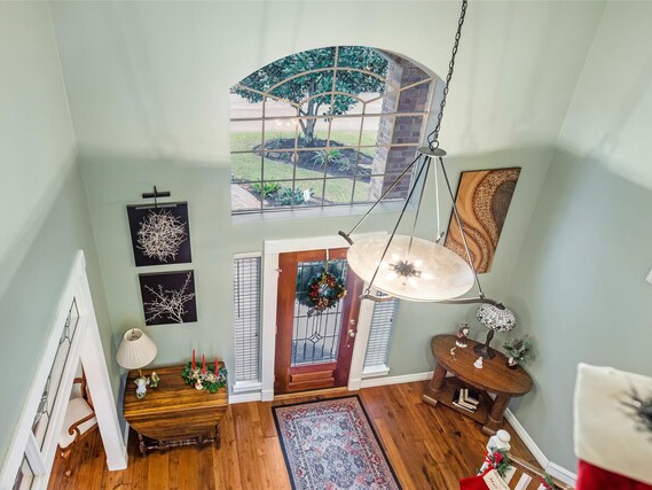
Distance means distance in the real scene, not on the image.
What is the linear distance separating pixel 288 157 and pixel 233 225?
62 centimetres

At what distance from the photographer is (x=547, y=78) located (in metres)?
3.56

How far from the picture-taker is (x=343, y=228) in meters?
3.89

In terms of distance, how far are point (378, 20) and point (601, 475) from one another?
273 centimetres

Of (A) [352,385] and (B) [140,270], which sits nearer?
(B) [140,270]

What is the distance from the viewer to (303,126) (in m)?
3.52

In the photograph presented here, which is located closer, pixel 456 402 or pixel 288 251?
pixel 288 251

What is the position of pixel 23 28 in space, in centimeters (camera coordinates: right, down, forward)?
(-131, -94, 220)

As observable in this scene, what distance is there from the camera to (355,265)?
2358 mm

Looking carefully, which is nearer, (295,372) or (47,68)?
(47,68)

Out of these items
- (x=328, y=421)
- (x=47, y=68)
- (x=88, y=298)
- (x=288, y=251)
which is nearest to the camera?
(x=47, y=68)

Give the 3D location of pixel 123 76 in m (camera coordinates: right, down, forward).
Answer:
(-1.17, -0.97, 2.92)

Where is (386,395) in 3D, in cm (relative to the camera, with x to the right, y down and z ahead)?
(59, 145, 495)

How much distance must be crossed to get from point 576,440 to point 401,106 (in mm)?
2895

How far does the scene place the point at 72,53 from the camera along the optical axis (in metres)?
2.78

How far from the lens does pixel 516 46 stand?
338 cm

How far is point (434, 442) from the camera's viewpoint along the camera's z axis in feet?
14.8

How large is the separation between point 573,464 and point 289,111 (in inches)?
132

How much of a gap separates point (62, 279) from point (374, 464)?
2.92m

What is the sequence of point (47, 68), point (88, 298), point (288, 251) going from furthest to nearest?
point (288, 251) > point (88, 298) > point (47, 68)

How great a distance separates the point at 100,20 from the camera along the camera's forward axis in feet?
8.96

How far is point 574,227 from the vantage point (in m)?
3.81

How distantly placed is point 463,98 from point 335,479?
3082 mm
